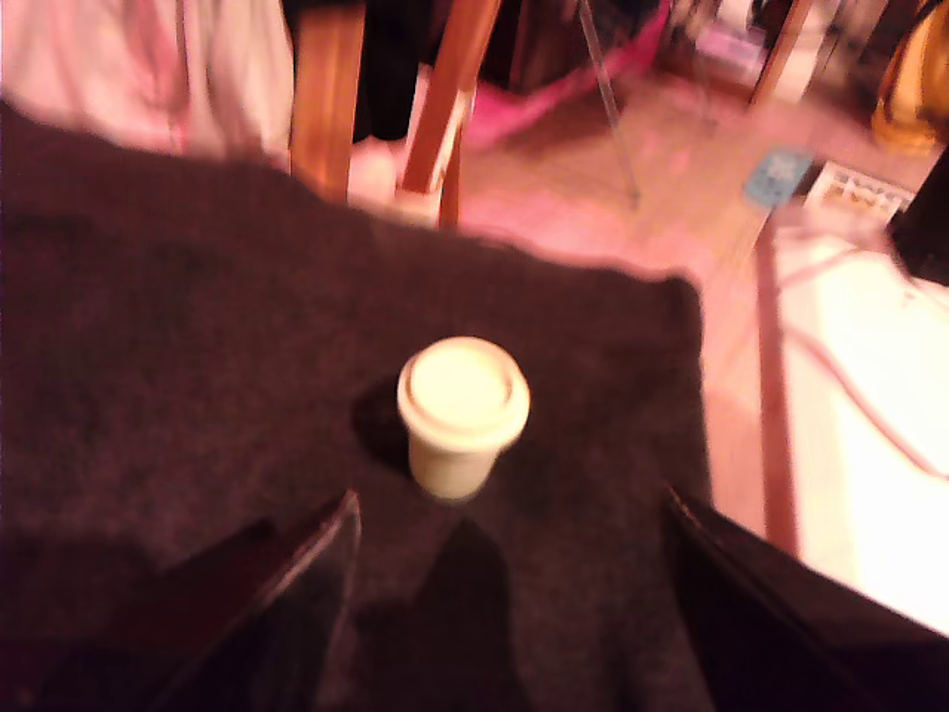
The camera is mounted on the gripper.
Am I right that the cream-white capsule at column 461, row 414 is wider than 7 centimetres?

No

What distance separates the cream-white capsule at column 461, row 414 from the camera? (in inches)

6.8

